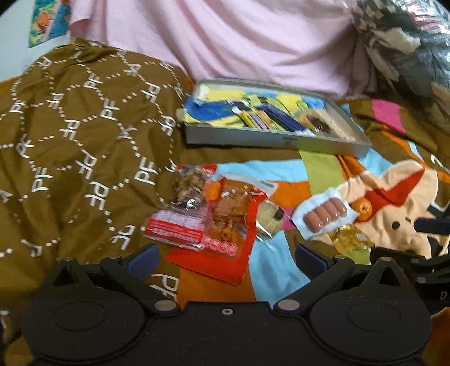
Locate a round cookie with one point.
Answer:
(269,218)

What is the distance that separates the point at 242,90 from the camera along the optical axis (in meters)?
0.48

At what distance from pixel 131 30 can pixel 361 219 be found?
629 millimetres

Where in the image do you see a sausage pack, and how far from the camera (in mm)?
(323, 215), 258 mm

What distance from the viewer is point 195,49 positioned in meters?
0.43

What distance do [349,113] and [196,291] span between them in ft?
1.60

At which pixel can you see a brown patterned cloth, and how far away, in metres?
(70, 140), 0.215 metres

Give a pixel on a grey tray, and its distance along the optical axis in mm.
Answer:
(277,140), 321 mm

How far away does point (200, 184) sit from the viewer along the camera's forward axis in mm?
250

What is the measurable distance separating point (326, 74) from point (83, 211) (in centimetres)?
66.7

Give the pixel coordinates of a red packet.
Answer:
[225,225]

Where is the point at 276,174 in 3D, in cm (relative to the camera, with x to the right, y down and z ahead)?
(7.1, -2.8, 30.2)

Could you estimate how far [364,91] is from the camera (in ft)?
1.69

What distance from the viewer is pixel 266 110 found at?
0.42m

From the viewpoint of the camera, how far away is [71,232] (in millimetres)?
163

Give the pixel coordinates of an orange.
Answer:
(362, 208)

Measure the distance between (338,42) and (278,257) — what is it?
665 millimetres

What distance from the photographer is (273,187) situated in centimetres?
27.2

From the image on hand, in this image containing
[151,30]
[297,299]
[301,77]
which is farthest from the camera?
[301,77]

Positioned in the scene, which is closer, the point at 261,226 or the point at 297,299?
the point at 297,299

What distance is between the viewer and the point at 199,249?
193 mm

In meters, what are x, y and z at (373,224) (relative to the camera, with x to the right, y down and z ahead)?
(0.223, 0.046, 0.264)
